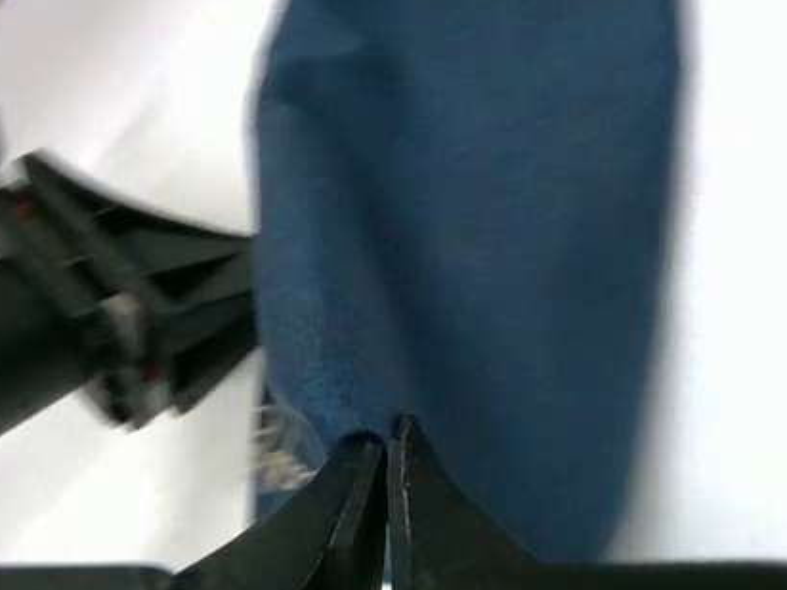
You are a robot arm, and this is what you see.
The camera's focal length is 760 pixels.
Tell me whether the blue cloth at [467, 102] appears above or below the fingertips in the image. Above.
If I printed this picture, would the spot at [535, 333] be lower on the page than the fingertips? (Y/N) N.
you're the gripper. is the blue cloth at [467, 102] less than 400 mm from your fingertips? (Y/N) Y.
